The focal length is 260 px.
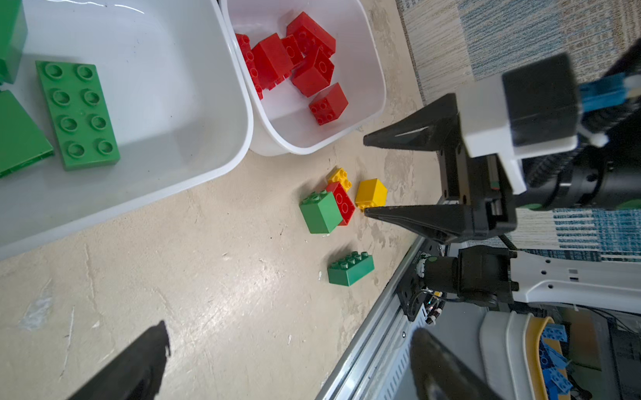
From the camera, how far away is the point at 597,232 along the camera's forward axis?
0.642 meters

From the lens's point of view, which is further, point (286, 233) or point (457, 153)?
point (286, 233)

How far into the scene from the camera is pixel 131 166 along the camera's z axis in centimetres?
18.9

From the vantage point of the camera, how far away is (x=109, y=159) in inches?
6.43

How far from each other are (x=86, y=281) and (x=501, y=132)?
0.897 feet

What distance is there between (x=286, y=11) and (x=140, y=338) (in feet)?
1.133

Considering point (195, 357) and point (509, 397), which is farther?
point (509, 397)

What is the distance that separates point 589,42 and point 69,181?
0.792 metres

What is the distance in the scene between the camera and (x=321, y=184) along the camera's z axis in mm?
365

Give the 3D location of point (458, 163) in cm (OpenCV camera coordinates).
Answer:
(11.7, -3.0, 23.8)

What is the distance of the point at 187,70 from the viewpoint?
22.3 centimetres

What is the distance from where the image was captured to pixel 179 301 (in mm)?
212

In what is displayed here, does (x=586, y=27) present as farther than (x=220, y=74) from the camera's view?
Yes

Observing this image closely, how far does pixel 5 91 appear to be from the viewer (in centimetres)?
13.1

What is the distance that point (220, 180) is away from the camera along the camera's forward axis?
25.0 cm

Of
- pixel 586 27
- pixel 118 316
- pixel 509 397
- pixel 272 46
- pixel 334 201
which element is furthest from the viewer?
pixel 509 397

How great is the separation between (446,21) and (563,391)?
0.891 meters

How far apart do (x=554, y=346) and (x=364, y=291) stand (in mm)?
676

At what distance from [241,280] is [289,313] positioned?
0.077m

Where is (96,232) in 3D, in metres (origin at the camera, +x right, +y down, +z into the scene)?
(-0.165, 0.023, 0.172)

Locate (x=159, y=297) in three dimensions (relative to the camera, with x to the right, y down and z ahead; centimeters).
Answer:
(-13.3, 7.5, 20.0)

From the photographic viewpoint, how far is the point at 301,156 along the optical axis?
0.340m

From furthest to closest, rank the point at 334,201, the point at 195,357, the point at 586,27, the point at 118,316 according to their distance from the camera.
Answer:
1. the point at 586,27
2. the point at 334,201
3. the point at 195,357
4. the point at 118,316
